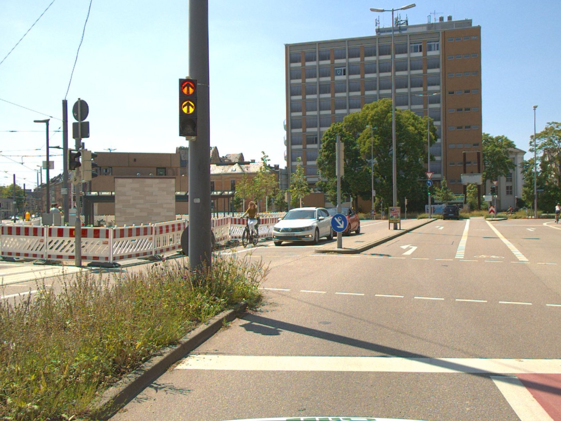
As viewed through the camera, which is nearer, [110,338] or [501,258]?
[110,338]

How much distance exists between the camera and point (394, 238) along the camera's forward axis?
2634cm

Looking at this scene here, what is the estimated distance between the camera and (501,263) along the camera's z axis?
49.9ft

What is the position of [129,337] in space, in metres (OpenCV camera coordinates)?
(-1.35, 1.09, 5.14)

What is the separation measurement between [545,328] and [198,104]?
5.64 m

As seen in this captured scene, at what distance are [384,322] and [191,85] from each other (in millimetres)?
4191

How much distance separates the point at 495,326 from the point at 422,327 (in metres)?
1.03

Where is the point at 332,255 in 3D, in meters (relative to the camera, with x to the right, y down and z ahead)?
(1.63, 1.33, 17.62)

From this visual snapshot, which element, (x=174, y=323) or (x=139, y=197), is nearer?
(x=174, y=323)

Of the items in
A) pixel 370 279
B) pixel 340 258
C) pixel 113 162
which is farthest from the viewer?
pixel 113 162

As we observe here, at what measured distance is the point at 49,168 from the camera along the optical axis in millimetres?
21586

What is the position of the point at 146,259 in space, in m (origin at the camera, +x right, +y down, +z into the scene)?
(-4.30, 1.49, 18.31)

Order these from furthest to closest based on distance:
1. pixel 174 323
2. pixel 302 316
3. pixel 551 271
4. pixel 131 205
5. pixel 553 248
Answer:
pixel 131 205 → pixel 553 248 → pixel 551 271 → pixel 302 316 → pixel 174 323

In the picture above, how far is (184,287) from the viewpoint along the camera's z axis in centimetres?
769

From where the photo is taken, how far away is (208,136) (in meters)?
8.55

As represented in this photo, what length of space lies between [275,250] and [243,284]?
11.4 m

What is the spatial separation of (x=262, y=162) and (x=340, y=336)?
40.0m

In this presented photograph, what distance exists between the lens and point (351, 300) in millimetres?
9351

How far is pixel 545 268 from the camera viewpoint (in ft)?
46.0

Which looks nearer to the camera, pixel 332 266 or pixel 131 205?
pixel 332 266

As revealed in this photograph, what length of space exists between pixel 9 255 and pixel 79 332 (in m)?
15.1

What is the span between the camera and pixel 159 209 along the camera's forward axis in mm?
26532

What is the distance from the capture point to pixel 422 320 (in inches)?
304
